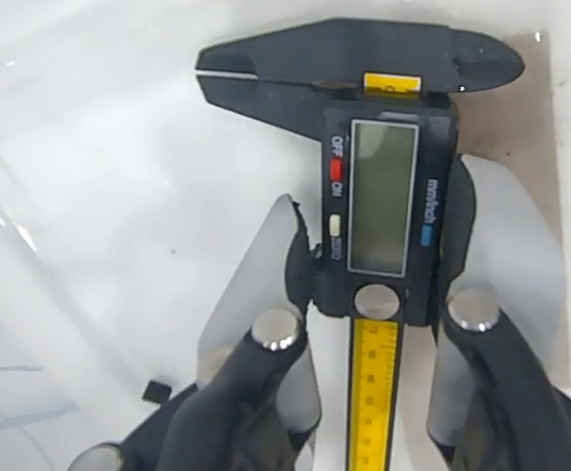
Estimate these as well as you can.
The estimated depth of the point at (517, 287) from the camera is 3.5 inches.
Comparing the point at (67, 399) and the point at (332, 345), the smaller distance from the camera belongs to the point at (332, 345).
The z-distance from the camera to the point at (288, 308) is 3.7 inches.
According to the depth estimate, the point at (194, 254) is 5.8 inches from the camera.
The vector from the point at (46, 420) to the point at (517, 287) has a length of 6.9 inches.
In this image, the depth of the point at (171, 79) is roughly 4.8 inches.
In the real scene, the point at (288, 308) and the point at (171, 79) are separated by 2.5 inches, point to point.
